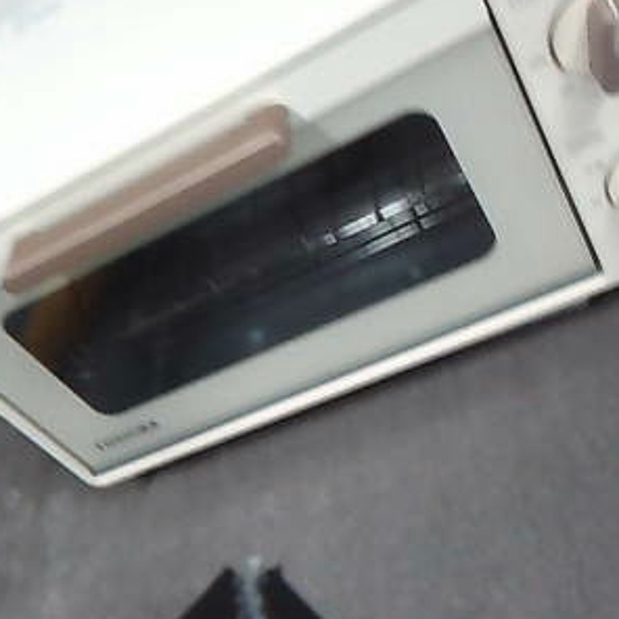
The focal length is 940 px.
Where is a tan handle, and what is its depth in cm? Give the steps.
Position in the image: (247, 149)
Opposite edges: (5, 278), (289, 127)
Apparent size = sqrt((289 - 5)^2 + (278 - 127)^2) = 322 px
Real size ≈ 12.8 cm
Depth = focal length * real size / apparent size = 940 * 12.8 / 322 = 37.4 cm
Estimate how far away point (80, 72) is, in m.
0.43
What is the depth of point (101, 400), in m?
0.48
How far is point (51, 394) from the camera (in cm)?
47.8
